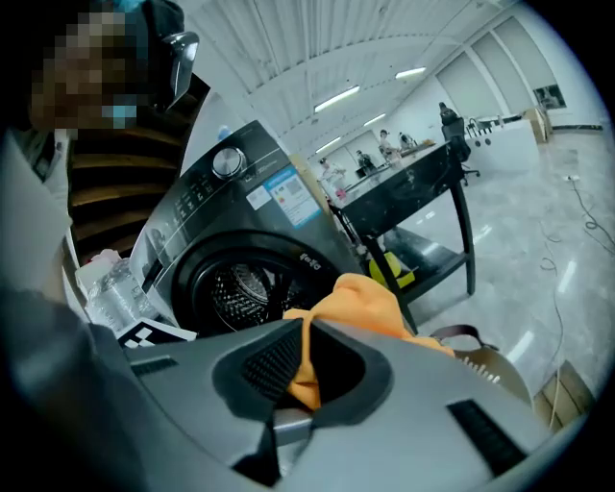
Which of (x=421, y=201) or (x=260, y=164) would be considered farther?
(x=421, y=201)

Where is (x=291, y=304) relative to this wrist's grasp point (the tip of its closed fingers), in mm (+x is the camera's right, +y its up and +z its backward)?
(-101, -276, -683)

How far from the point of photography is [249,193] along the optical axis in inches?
10.00

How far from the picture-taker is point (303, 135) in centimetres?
353.0

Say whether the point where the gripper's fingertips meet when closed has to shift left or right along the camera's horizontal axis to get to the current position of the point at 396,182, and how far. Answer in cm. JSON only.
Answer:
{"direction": "right", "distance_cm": 27.5}

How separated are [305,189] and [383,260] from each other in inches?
15.64

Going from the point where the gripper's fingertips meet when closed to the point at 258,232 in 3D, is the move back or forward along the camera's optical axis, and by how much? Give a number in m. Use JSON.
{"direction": "forward", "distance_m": 0.166}

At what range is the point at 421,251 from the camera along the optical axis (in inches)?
28.69

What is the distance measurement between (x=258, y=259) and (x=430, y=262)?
2.632ft

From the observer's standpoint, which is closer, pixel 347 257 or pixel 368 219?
pixel 347 257

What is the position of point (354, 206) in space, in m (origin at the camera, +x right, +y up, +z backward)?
(0.133, 0.124, -0.424)

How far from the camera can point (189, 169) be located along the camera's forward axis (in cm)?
22.9

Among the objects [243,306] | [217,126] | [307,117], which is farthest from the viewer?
[307,117]

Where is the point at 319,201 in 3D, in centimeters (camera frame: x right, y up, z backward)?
(1.8, 9.2, -28.6)

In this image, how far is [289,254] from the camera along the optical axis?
0.299 metres

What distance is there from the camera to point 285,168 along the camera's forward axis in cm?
25.8

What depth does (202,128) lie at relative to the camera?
3.618 feet

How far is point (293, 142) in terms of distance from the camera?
3654 millimetres

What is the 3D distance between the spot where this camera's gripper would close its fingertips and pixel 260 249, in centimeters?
21.4

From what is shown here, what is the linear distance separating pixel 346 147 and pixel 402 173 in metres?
4.694

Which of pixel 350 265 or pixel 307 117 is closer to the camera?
pixel 350 265

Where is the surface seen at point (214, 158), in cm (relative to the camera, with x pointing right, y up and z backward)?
(-18.2, 16.9, -22.0)

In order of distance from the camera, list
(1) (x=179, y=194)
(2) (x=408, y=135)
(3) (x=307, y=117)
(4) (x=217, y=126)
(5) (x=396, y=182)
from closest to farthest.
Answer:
(1) (x=179, y=194) → (5) (x=396, y=182) → (4) (x=217, y=126) → (3) (x=307, y=117) → (2) (x=408, y=135)

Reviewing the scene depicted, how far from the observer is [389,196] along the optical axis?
408 millimetres

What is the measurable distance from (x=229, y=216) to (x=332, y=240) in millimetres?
214

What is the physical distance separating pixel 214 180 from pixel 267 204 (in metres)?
0.121

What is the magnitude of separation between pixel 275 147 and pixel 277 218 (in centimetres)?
14.5
